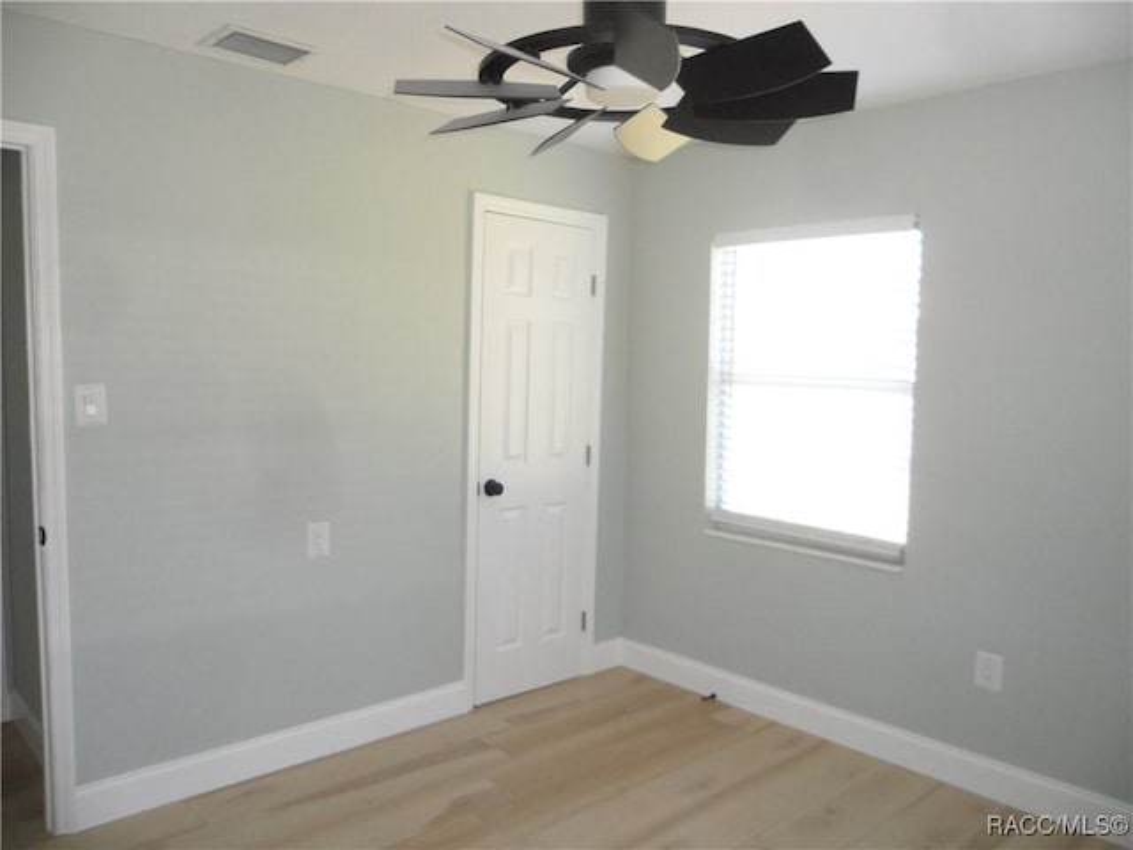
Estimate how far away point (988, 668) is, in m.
3.12
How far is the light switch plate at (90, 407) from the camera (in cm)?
271.7
